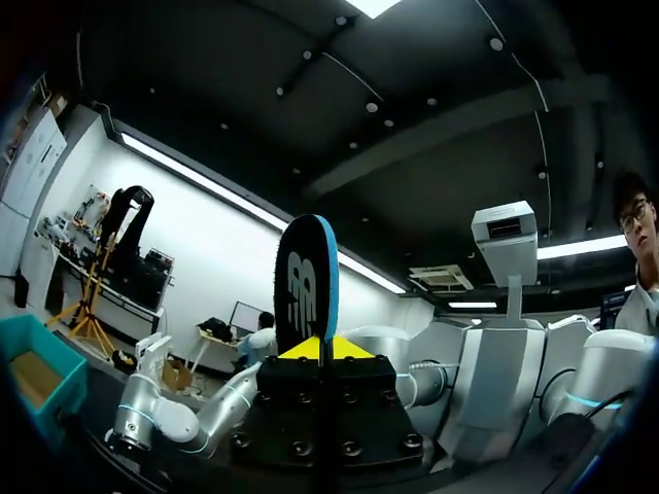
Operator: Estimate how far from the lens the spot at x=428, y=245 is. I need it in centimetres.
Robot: about 372.0 cm
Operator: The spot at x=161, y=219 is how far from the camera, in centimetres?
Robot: about 228.2 cm
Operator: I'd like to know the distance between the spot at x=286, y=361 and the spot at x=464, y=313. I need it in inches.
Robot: about 218.4 in
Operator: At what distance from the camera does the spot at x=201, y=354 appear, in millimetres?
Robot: about 2254 mm
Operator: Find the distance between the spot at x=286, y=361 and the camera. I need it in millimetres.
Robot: about 84 mm
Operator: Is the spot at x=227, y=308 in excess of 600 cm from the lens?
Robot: no
